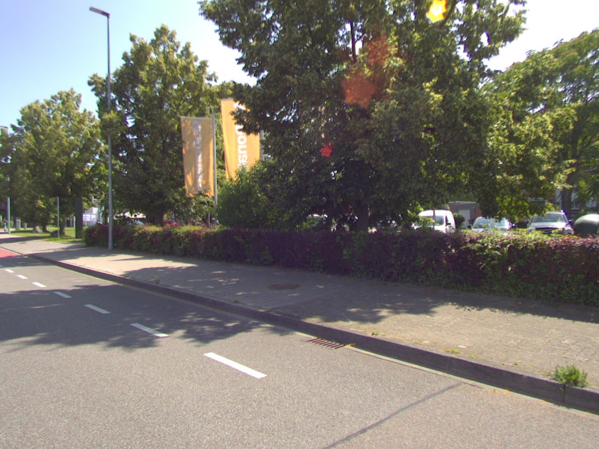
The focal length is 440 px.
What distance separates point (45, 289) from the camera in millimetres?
9220

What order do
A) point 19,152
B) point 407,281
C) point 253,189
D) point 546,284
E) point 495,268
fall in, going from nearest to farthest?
point 546,284, point 495,268, point 407,281, point 253,189, point 19,152

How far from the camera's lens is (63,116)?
3435cm

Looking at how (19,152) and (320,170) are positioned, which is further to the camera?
(19,152)

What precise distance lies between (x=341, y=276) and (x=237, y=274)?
8.17ft

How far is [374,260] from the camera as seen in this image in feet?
29.0

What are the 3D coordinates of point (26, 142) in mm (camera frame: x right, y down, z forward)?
(-18881, -5512, 29455)

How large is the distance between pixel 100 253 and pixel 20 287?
7719 mm

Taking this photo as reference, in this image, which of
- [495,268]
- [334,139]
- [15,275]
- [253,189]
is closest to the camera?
[495,268]

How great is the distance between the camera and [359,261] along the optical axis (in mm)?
9121

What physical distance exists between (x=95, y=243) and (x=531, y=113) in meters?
19.6

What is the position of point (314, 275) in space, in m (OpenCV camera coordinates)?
(0.33, 1.10, 9.62)

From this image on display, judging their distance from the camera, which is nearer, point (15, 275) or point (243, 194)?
point (15, 275)

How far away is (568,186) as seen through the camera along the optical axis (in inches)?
407

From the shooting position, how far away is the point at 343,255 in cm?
946

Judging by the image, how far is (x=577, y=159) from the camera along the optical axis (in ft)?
31.2

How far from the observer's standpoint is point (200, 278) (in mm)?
9657

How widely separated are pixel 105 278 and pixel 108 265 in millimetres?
2150

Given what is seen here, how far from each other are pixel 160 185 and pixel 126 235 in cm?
248

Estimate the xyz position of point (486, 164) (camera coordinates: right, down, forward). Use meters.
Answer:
(3.79, -1.20, 8.96)

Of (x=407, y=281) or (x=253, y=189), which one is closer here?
(x=407, y=281)

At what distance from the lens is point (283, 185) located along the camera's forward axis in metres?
11.0

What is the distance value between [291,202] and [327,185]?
1.17 m
